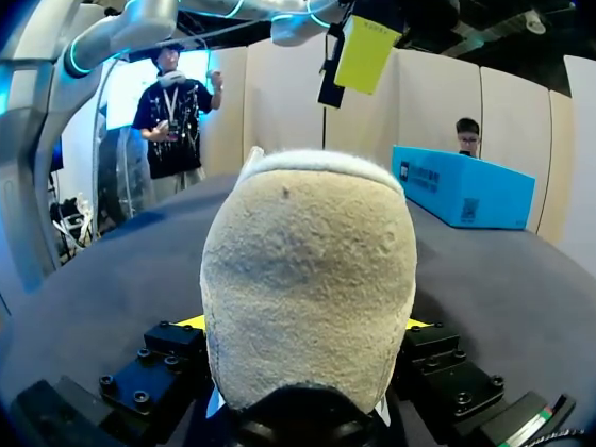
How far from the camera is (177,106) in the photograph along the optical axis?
1097 millimetres

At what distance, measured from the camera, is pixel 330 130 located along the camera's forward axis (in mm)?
1531

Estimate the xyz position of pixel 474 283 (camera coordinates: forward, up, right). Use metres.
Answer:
(0.193, -0.068, 0.203)

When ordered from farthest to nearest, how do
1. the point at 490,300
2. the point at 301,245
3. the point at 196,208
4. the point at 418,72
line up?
the point at 418,72, the point at 196,208, the point at 490,300, the point at 301,245

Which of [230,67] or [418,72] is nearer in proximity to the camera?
[418,72]

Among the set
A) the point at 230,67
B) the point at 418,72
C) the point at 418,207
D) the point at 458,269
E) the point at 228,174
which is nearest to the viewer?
the point at 458,269

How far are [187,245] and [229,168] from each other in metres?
1.857

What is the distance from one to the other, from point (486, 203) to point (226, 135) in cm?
200.6

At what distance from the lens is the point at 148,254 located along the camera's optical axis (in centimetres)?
24.2

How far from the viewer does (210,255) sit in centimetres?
6.3

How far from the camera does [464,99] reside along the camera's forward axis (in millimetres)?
1286

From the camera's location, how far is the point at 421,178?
1.577ft

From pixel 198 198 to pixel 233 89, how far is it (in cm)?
170.7

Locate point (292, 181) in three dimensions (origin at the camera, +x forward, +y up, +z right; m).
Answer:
(0.057, 0.011, -0.002)

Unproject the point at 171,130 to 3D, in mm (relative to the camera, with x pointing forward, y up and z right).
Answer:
(1131, 575, -773)

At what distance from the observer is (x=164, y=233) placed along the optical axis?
306 mm

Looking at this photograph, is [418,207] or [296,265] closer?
[296,265]

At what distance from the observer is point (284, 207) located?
56 millimetres

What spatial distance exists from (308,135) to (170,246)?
150.6 centimetres

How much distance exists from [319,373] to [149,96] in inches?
61.32

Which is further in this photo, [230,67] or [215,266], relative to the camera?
[230,67]

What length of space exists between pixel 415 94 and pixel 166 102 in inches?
73.74

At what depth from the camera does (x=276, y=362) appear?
0.053 metres
